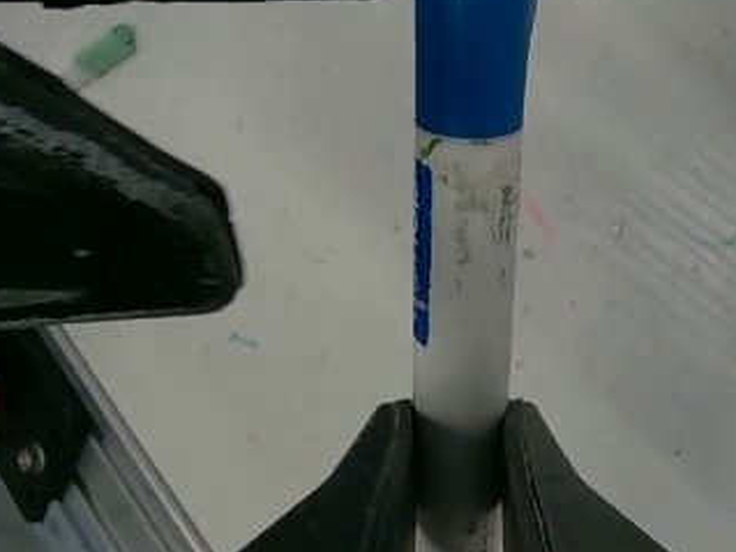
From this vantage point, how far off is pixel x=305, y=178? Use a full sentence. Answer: From the viewpoint of this photo, pixel x=305, y=178 is 316 millimetres away.
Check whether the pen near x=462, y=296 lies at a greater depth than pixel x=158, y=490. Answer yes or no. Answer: No.
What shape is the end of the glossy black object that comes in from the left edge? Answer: tapered with rounded corners
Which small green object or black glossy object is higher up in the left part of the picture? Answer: the small green object
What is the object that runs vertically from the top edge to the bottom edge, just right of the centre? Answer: It is a marker with a blue cap and a whitish barrel.
